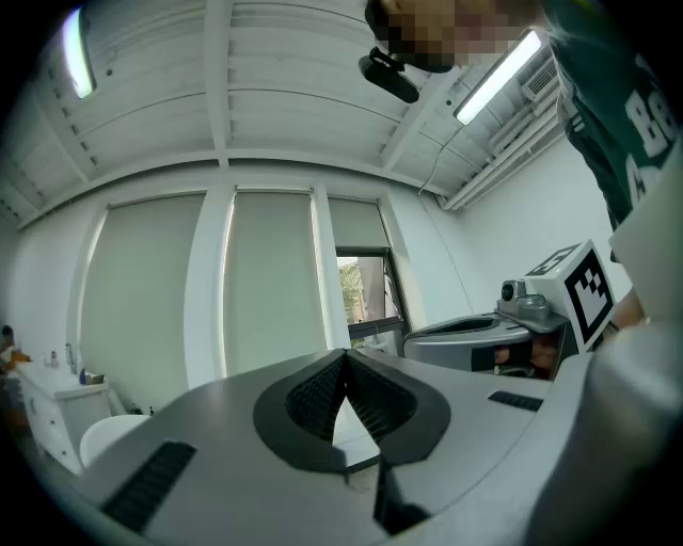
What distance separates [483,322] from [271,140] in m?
1.801

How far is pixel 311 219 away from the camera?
1.446m

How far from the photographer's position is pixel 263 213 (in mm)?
1310

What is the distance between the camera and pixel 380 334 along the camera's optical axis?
1.575 m

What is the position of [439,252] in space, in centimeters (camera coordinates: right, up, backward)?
(108.5, 23.1, -164.2)

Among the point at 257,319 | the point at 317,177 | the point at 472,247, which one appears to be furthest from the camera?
the point at 472,247

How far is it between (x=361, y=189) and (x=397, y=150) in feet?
1.793

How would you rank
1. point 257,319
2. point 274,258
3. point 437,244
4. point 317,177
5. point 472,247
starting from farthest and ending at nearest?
point 472,247
point 437,244
point 317,177
point 274,258
point 257,319

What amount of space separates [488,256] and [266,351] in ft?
8.925

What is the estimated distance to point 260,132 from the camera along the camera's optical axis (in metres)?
1.065

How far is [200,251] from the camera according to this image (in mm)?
900

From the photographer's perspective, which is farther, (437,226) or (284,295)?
(437,226)

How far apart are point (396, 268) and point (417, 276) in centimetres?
27.5

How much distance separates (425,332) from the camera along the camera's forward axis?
0.131 metres

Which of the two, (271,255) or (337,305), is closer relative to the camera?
(337,305)

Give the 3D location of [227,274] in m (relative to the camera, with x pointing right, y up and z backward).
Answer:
(-0.859, -0.014, -1.068)

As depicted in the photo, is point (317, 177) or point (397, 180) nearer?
point (317, 177)

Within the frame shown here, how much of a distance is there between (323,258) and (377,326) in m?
0.785

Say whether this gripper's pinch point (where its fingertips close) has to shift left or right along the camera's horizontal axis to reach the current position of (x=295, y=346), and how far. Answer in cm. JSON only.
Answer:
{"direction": "left", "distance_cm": 34.2}

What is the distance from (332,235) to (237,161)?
119.0 centimetres

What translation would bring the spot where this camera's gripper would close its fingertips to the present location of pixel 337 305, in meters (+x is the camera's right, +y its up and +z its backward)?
(-0.037, -0.168, -0.964)

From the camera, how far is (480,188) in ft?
5.051

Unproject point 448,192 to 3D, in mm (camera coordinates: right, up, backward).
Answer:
(1527, 1154, -1928)

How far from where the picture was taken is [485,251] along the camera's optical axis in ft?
5.836

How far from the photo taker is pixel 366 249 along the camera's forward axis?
1.581 m

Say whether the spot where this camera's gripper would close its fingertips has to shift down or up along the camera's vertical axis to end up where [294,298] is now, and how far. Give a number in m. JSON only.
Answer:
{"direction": "down", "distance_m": 0.137}

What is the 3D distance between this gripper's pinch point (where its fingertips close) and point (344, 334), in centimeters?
97.9
